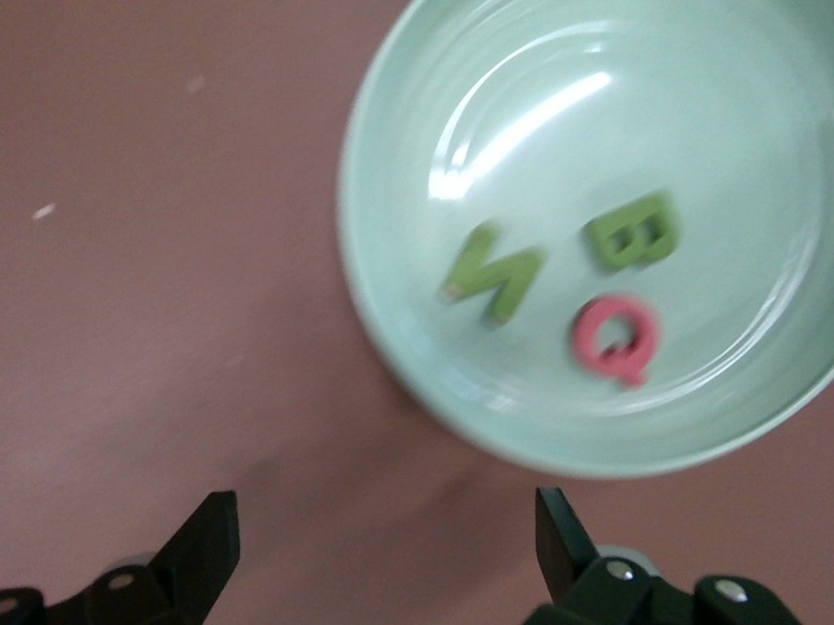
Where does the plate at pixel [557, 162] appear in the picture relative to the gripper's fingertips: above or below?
In the picture, the plate at pixel [557, 162] is above the gripper's fingertips.

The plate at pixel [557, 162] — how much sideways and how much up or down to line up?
Jog 2.5 inches right and 4.5 inches up.

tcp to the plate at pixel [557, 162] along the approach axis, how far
About 1.7 inches, forward only.

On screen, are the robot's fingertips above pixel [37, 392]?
No.

